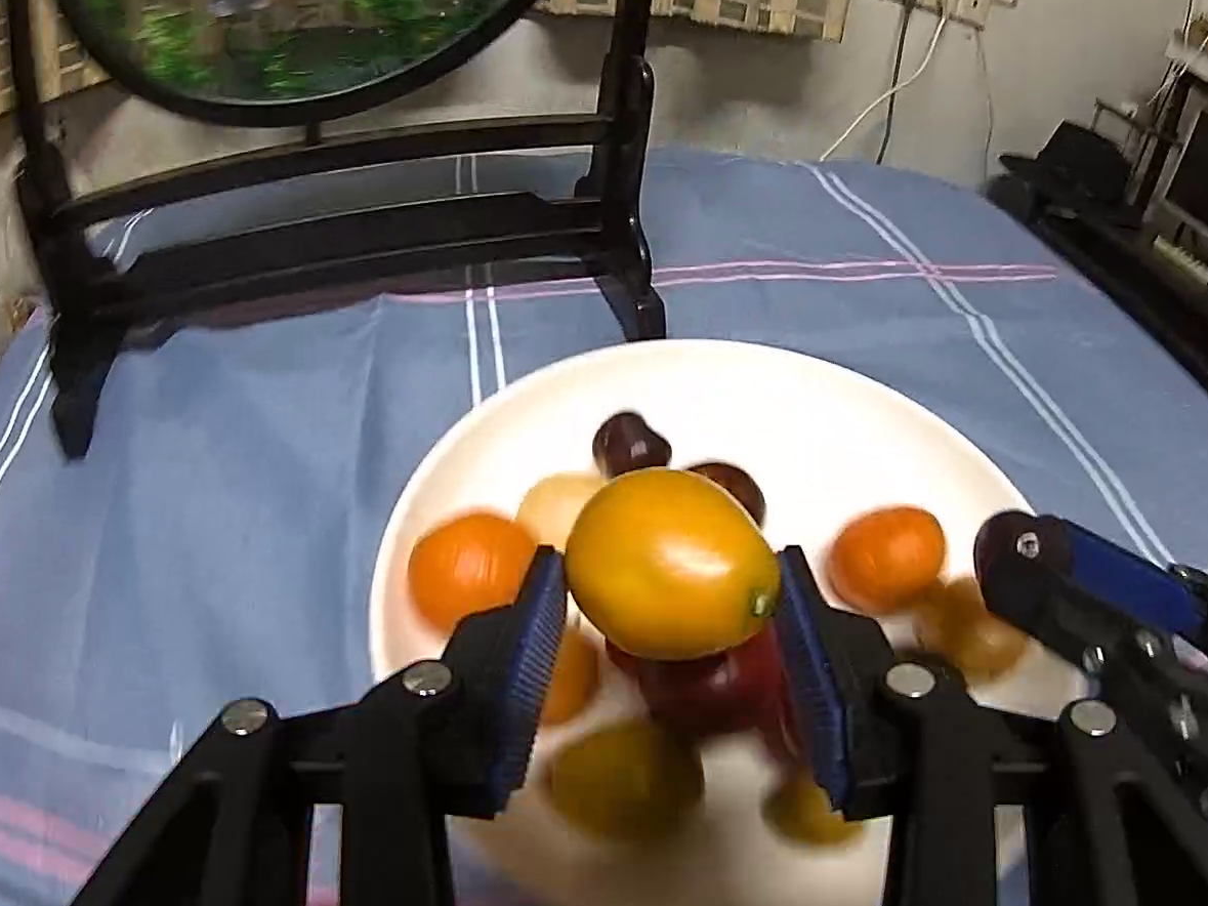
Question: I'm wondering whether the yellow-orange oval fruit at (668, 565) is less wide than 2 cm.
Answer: No

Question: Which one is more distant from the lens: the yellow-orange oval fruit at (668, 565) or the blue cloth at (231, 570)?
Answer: My answer is the blue cloth.

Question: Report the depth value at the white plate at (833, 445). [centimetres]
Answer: That's 28.1 cm.

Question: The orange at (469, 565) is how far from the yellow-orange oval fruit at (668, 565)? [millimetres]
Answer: About 92 mm.

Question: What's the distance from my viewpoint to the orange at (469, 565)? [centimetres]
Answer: 17.5 cm or so.

